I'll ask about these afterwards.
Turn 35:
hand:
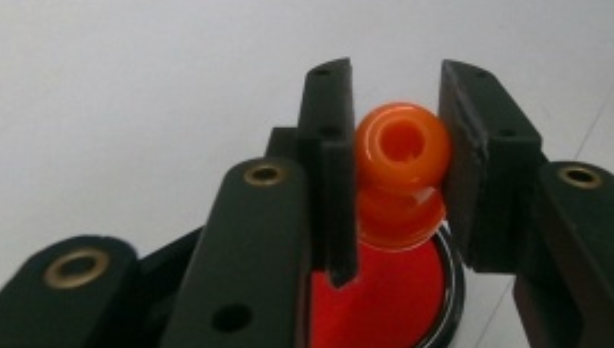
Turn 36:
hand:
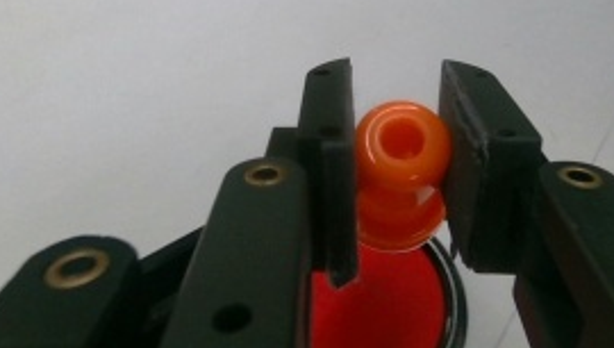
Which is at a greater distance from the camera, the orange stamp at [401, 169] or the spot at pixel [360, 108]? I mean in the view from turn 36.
spot at pixel [360, 108]
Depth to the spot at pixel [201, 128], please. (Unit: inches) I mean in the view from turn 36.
7.7
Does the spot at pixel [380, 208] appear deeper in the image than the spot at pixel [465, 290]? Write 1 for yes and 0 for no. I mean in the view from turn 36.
0
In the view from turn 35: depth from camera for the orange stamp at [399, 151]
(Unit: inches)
3.9
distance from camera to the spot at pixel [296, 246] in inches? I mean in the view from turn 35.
2.5
